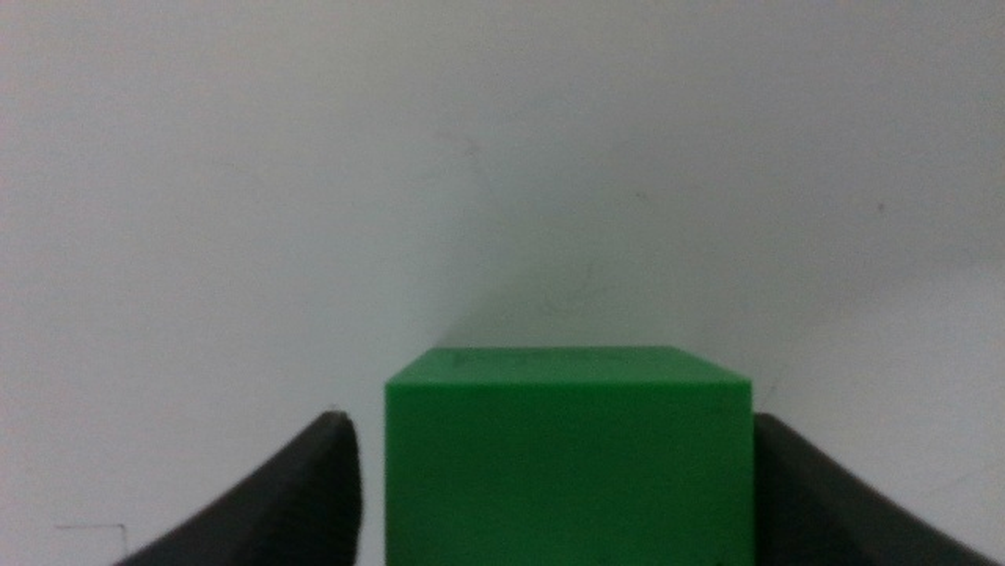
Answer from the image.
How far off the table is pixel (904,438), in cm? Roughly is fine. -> 0
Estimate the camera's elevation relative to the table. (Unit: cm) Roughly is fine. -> 15
